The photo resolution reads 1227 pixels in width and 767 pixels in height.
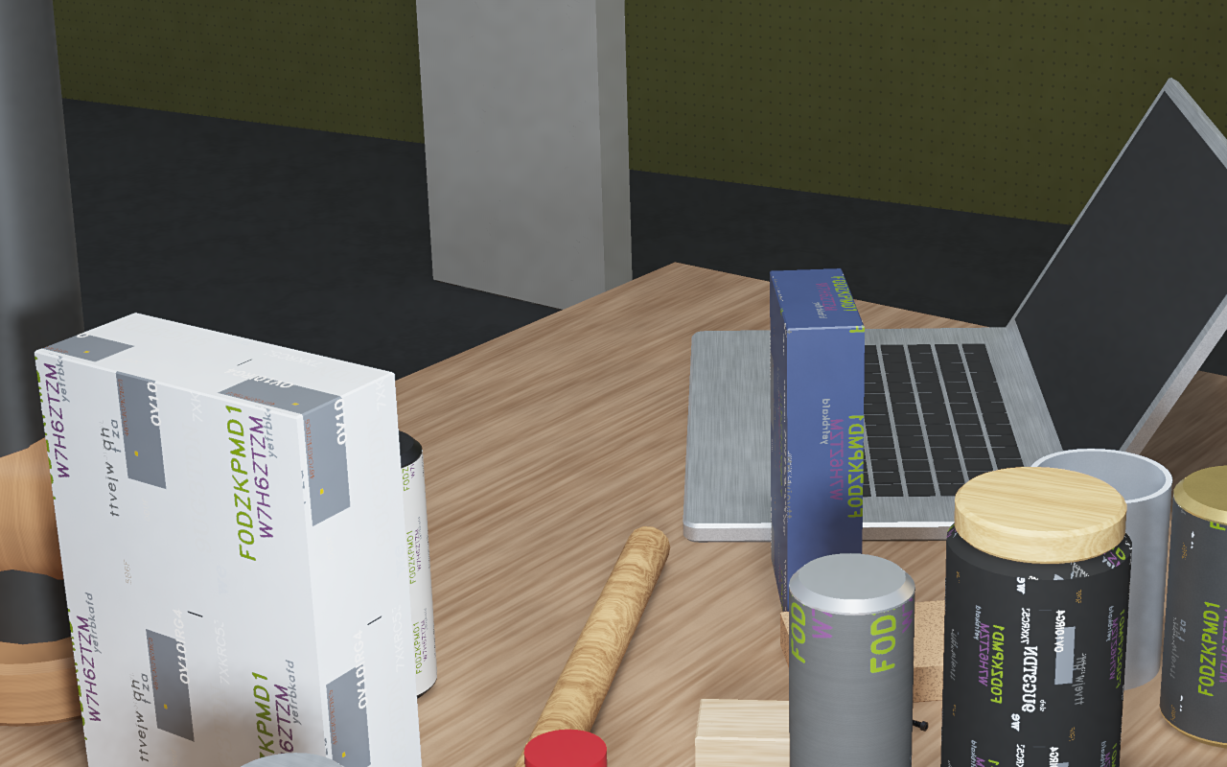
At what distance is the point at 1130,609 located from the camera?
108.9 centimetres

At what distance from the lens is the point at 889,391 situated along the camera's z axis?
1.467 m

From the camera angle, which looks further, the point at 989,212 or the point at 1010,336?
the point at 989,212

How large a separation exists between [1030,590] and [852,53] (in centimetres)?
335.1

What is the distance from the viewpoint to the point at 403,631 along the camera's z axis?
976 mm

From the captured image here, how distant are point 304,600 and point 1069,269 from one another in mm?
753

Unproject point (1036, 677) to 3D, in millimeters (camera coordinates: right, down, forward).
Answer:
(181, 126, 942)

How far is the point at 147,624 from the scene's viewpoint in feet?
3.253

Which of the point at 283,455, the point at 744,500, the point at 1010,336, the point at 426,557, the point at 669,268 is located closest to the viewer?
the point at 283,455

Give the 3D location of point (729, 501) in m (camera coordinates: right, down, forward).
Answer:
(0.069, 0.070, 1.308)

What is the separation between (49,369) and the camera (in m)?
0.975

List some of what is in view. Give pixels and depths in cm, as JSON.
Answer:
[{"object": "box", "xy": [815, 420], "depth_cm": 112.6}, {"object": "jar", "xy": [1035, 621], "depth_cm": 93.3}]

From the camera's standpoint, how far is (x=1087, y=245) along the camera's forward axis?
149.8 cm

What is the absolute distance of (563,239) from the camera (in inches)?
143.67

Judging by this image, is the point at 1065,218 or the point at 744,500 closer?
the point at 744,500

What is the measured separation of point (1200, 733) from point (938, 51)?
3.166 m

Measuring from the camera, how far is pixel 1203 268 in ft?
4.179

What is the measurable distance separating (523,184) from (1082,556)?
9.159 ft
